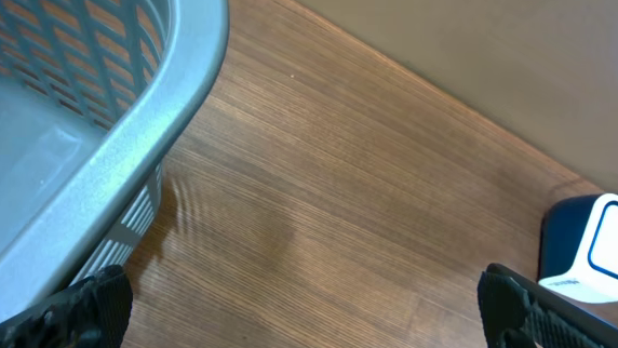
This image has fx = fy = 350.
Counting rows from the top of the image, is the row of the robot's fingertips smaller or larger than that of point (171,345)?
smaller

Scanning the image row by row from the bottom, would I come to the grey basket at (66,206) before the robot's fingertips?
no

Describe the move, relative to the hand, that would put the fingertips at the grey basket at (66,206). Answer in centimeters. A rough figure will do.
left 6 / up 2 / forward 1

